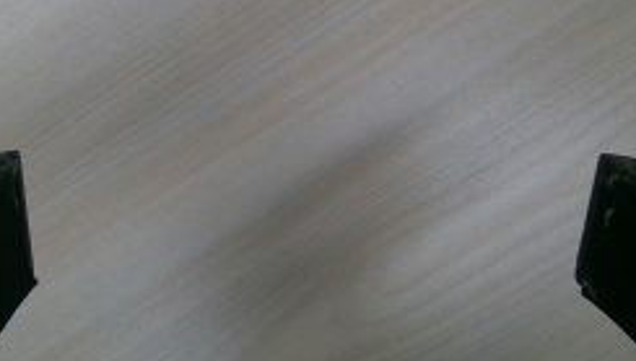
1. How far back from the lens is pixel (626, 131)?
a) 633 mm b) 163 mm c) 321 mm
b
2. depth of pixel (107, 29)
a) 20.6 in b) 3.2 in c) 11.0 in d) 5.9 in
d
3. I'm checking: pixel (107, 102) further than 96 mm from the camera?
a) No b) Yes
b
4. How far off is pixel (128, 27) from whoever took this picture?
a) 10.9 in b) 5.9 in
b
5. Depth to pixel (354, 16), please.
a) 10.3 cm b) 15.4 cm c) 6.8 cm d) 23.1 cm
b
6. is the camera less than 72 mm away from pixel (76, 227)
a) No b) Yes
a
